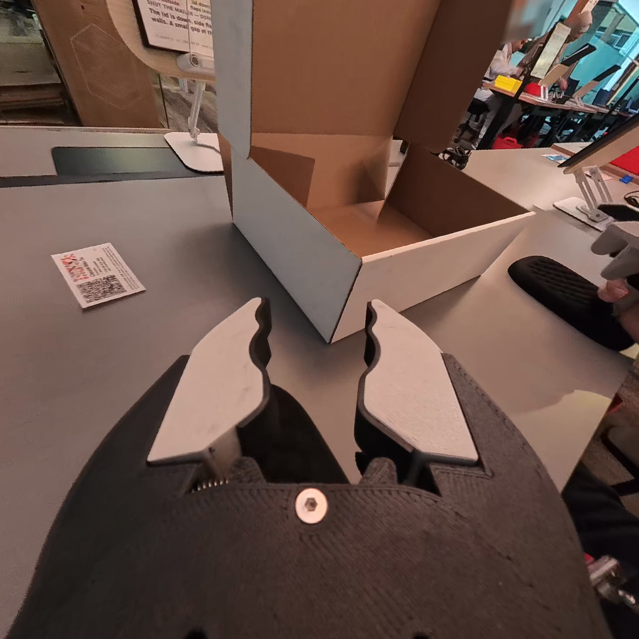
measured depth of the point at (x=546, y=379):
30.3 cm.
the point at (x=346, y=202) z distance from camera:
47.1 cm.
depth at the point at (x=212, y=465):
6.3 cm.
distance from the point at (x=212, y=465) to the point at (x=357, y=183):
49.4 cm.
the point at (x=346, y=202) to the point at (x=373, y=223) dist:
6.5 cm.
